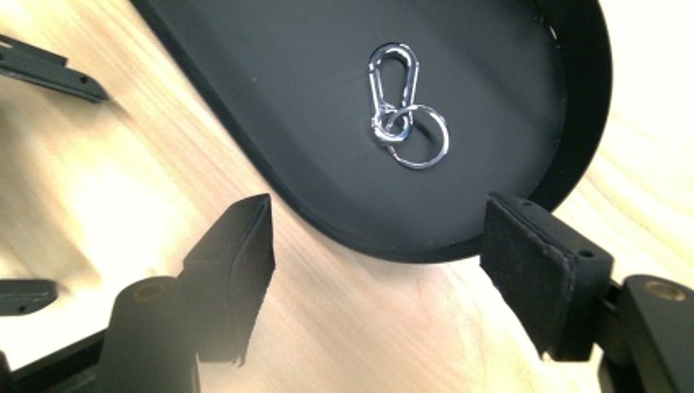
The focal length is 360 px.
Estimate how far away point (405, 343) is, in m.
0.17
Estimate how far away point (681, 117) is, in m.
0.17
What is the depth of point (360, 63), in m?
0.17
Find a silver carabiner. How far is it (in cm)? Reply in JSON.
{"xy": [393, 51], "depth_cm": 17.3}
